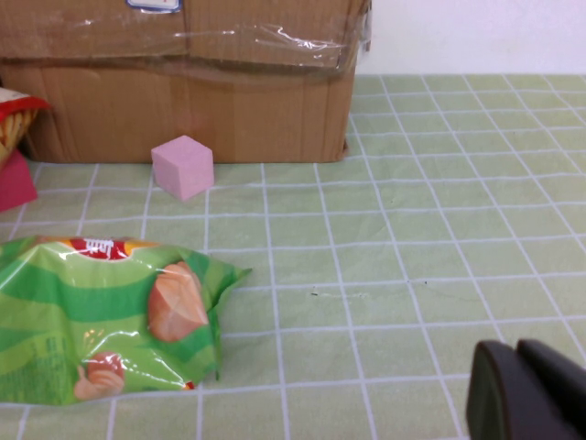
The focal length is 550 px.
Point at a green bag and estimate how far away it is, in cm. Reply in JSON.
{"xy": [102, 322], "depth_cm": 30.0}
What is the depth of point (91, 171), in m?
0.491
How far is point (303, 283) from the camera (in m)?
0.402
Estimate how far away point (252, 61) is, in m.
0.433
